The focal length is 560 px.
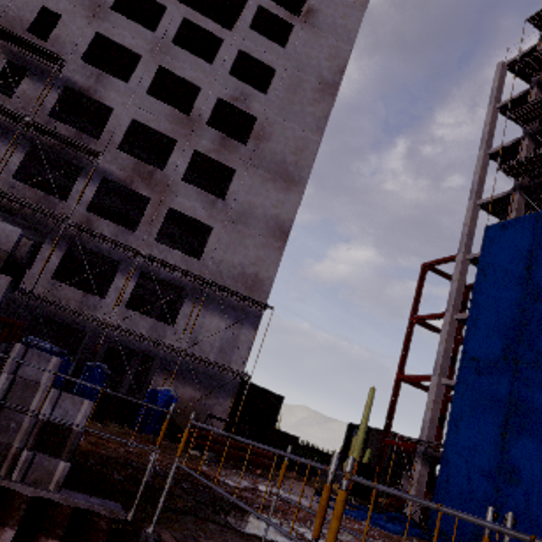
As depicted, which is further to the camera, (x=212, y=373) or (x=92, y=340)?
(x=212, y=373)

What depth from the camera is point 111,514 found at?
7.53 meters

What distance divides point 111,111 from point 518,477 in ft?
93.9

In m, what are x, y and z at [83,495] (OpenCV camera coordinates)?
(-2.42, 2.86, 7.88)

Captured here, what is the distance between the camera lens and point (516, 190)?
1300 inches

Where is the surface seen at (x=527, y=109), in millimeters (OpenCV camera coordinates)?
(15721, -9953, 32850)

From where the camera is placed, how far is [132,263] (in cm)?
3151

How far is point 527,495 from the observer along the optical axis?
23.1 metres

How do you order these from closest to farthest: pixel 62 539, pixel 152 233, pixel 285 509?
1. pixel 62 539
2. pixel 285 509
3. pixel 152 233

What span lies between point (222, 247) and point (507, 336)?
1631 cm

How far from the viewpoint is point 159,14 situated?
3607cm

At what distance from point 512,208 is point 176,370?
21310 mm

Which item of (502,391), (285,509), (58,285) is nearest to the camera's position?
(285,509)

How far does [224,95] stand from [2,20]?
1299 cm

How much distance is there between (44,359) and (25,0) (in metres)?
30.6

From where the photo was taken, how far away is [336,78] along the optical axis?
38.6m

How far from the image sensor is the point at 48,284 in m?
29.7

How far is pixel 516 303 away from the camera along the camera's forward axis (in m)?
27.3

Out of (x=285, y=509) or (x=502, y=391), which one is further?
(x=502, y=391)

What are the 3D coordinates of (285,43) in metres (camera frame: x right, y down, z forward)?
(1.16, -17.25, 40.55)

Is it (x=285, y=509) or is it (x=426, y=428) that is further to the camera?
(x=426, y=428)

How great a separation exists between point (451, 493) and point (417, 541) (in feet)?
23.0

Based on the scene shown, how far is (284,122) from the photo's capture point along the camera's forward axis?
36.4 metres
